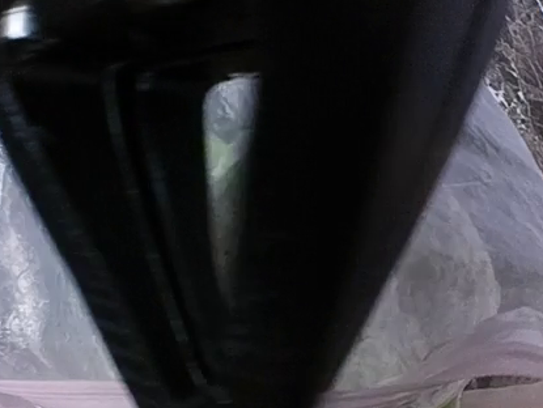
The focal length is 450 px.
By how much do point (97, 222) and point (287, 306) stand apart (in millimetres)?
28

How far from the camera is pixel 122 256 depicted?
0.173 feet

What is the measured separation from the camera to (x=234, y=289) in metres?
0.038

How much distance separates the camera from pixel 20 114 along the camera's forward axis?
47mm

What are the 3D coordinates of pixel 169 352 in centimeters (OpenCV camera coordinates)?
(-1.3, 1.9, 5.4)

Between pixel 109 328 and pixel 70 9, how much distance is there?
0.038 m

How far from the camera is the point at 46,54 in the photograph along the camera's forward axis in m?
0.045

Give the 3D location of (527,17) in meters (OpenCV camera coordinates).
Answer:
(0.273, -0.196, 0.394)

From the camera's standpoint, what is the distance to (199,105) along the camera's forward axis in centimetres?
6.8

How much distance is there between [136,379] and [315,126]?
1.68 inches

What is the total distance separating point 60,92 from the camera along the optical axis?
1.96 inches

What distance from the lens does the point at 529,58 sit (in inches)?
14.86

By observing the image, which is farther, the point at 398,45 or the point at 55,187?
the point at 55,187

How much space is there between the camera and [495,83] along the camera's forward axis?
1.176 feet

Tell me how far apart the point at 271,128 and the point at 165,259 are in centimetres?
3.2

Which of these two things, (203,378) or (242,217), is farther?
(203,378)

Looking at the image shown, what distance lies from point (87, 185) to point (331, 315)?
3.4cm

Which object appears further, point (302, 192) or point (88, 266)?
point (88, 266)

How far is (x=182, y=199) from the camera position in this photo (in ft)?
0.202

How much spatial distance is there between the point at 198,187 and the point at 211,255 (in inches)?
0.40

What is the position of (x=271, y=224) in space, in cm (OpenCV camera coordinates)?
(0.0, 0.2, 3.4)
